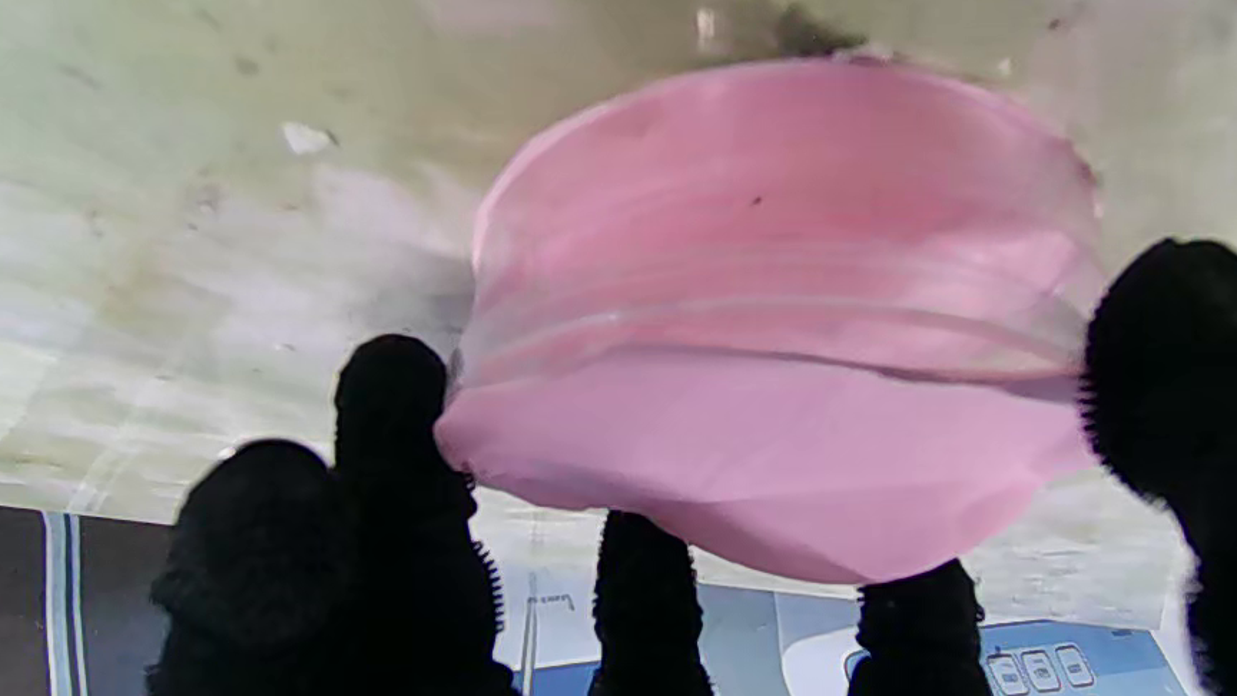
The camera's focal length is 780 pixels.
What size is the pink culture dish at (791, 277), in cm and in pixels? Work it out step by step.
Actual span ≈ 7.4 cm
Edges: (476, 253), (1077, 364)
Span in pixels = sqrt((1077 - 476)^2 + (364 - 253)^2) = 611 px
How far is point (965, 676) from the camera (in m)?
0.12
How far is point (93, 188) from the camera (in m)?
0.10
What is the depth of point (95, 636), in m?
0.32
